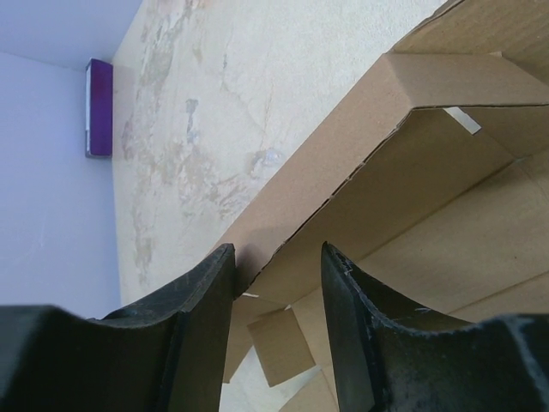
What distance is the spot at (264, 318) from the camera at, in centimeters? 25.4
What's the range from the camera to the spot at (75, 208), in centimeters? 65.0
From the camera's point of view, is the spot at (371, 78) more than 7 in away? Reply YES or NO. NO
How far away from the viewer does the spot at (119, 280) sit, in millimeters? 666
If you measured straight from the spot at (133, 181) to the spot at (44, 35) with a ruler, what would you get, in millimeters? 311
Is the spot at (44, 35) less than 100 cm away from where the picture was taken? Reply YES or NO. YES
